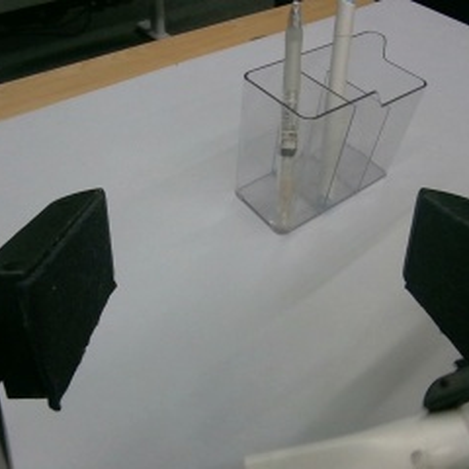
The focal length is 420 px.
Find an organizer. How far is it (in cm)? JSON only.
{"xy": [350, 124], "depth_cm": 26.8}
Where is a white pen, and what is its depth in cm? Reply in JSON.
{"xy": [344, 24], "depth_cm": 28.9}
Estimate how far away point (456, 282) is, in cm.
8.9
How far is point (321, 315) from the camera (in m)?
0.272
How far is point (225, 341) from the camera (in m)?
0.258
